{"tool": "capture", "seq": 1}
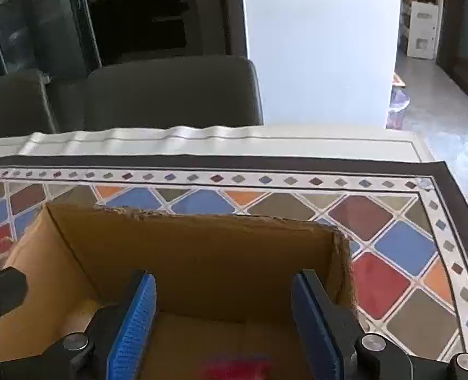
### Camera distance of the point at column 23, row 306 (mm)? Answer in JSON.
{"result_mm": 212}

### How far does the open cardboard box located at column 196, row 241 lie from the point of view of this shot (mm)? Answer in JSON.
{"result_mm": 236}

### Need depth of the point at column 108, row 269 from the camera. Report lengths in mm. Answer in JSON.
{"result_mm": 285}

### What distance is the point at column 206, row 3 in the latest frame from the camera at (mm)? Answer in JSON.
{"result_mm": 1315}

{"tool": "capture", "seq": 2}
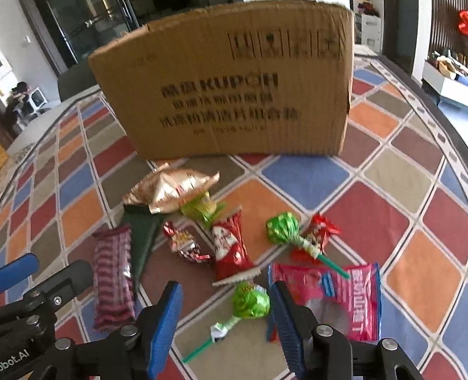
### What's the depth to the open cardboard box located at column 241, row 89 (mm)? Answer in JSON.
{"result_mm": 184}

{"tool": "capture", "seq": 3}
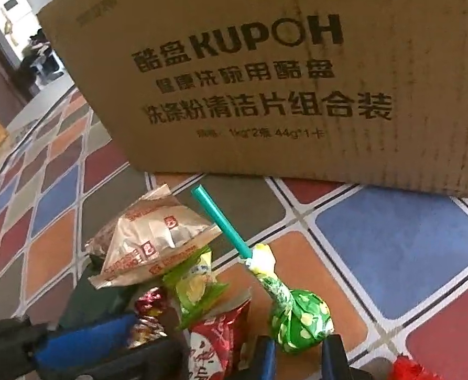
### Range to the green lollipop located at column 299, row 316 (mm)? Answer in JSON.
{"result_mm": 107}

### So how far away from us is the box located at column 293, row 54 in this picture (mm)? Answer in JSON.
{"result_mm": 116}

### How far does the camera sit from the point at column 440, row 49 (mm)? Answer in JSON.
{"result_mm": 85}

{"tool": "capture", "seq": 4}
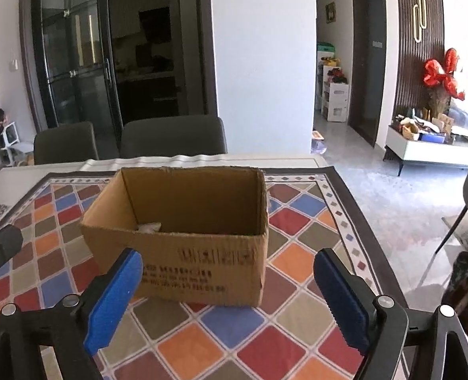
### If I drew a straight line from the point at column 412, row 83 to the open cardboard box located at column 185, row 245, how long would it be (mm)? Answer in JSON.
{"result_mm": 2696}

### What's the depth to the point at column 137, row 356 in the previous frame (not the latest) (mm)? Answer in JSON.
{"result_mm": 112}

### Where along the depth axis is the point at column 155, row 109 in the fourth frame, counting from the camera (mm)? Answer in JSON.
{"result_mm": 3155}

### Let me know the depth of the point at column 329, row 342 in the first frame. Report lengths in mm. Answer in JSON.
{"result_mm": 79}

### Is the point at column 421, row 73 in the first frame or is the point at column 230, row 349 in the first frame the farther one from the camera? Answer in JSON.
{"result": "point at column 421, row 73 in the first frame"}

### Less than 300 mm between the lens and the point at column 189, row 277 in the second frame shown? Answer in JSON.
{"result": true}

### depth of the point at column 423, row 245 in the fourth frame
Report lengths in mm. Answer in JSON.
{"result_mm": 1275}

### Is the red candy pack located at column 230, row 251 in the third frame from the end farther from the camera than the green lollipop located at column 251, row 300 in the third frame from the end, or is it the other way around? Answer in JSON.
{"result": "red candy pack"}

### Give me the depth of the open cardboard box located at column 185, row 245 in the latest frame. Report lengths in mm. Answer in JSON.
{"result_mm": 254}

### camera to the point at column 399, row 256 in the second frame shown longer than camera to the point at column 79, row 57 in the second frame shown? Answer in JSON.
{"result": false}

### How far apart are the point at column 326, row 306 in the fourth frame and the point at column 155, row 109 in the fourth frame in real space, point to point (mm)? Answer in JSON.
{"result_mm": 3354}

